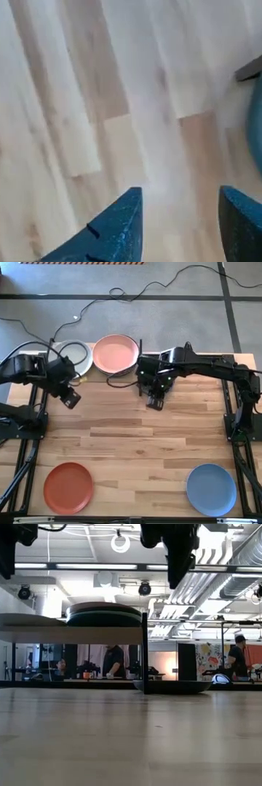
What's the distance to the surface at 158,31 from the camera position?
Answer: 31.0 cm
How far back from the lens is the surface at 12,198?
Answer: 33.7 cm
Tell me if the surface at 234,156 is nearer to the camera than 65 cm. (yes/no)
Answer: Yes
From this vantage point, how far off is the surface at 172,124?
Answer: 31.6 cm
Give the depth of the surface at 191,190 relative to the camera.
Answer: 32.0 cm
What depth does the camera see the surface at 131,125 at?
Answer: 32.0 cm
How far off is the surface at 158,31 from the surface at 172,124?
Answer: 9.3 cm
